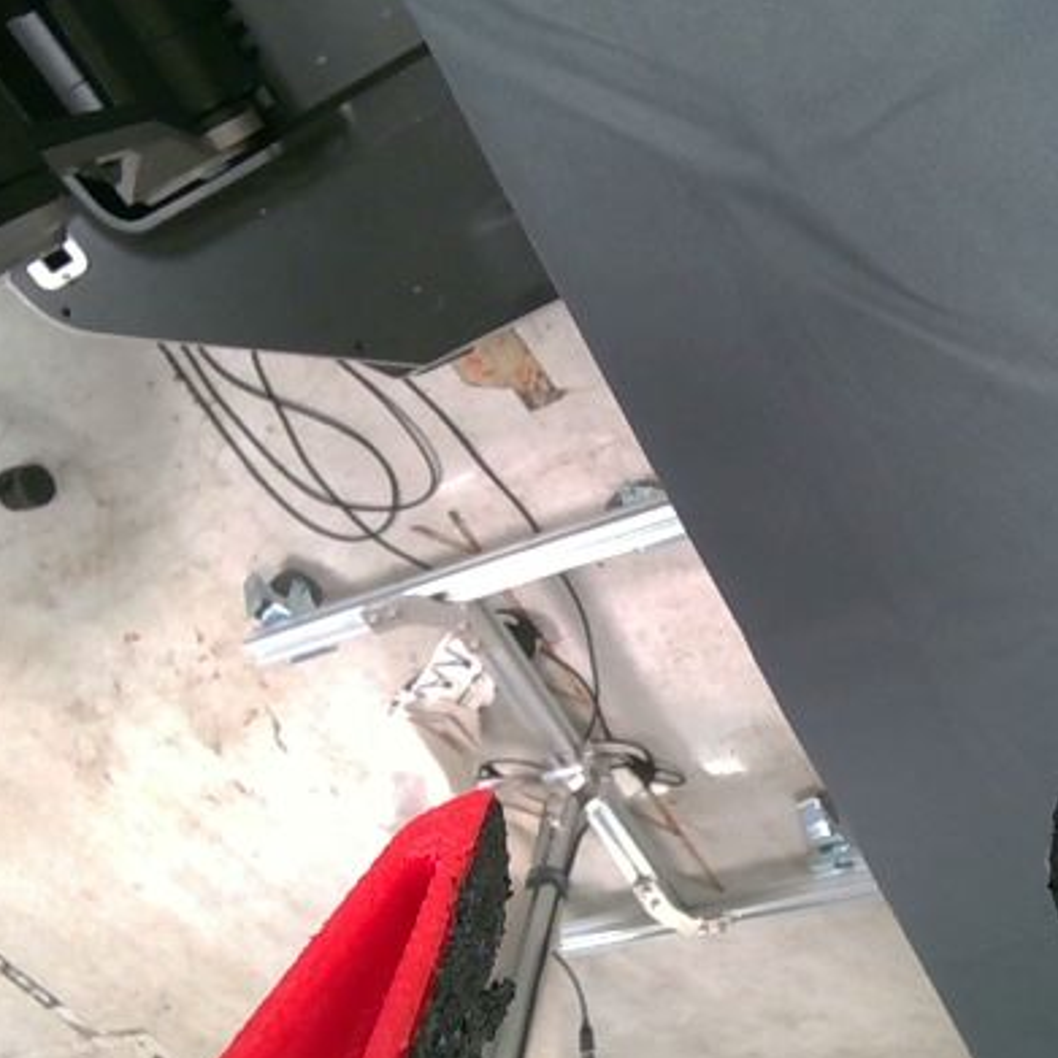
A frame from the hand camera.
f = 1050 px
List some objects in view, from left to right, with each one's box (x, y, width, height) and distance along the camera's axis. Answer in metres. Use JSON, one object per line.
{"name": "black cable", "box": [157, 344, 271, 224], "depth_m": 1.448}
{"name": "black cable", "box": [476, 758, 73, 24], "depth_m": 1.583}
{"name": "black cable", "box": [590, 736, 97, 54], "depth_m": 1.615}

